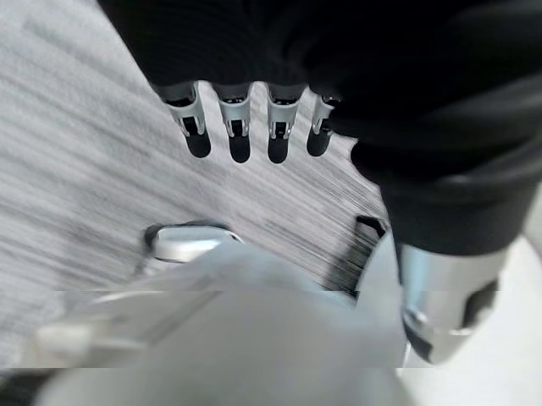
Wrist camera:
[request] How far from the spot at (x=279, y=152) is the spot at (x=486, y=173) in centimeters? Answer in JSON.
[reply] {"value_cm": 15.5}
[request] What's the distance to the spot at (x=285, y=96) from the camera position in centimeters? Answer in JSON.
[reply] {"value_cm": 12.9}
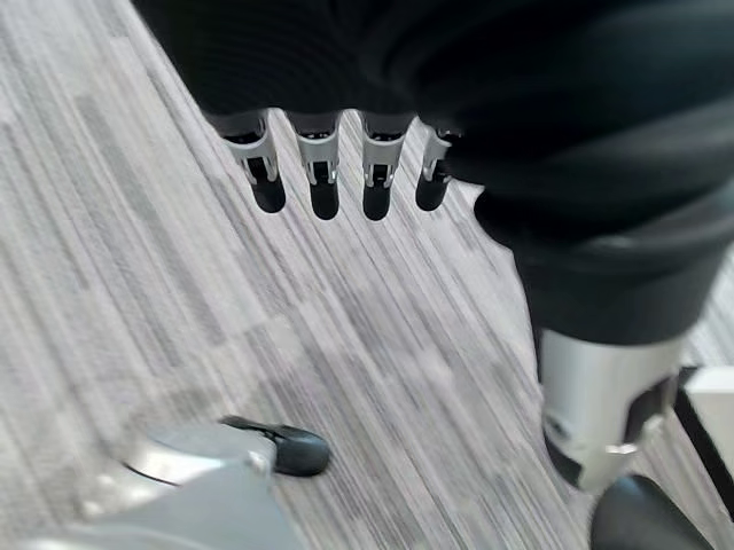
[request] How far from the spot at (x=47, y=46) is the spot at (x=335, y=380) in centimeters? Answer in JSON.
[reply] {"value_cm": 74.0}
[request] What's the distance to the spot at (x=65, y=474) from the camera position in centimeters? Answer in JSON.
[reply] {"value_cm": 47.7}
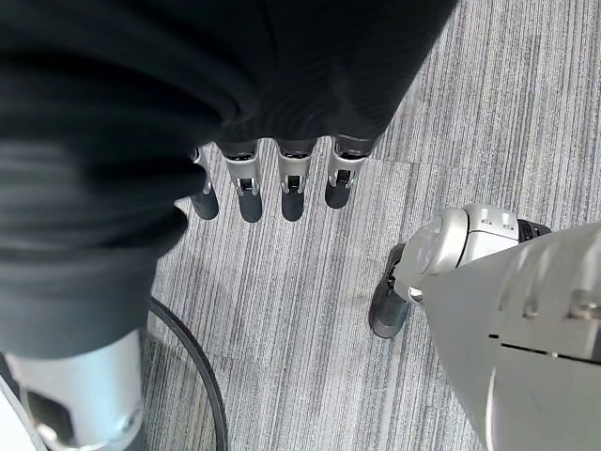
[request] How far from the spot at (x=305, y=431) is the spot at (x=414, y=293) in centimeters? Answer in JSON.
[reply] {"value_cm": 50.3}
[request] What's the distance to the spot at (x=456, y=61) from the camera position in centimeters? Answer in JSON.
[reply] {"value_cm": 63.4}
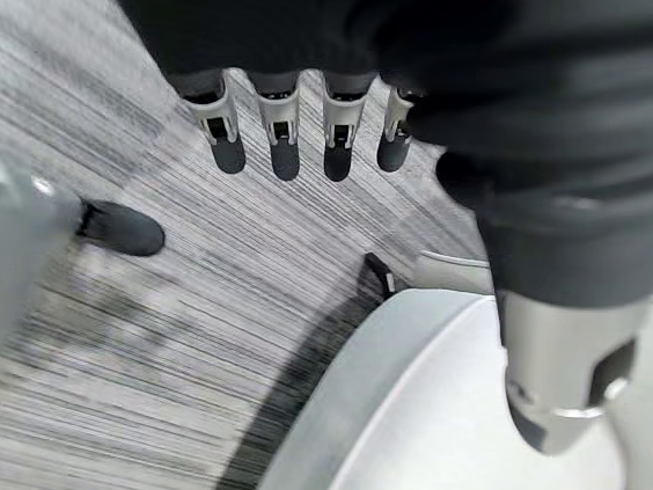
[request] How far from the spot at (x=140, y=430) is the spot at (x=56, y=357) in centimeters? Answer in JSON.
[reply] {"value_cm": 17.9}
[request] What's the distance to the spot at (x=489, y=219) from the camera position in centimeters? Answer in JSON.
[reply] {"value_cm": 6.4}
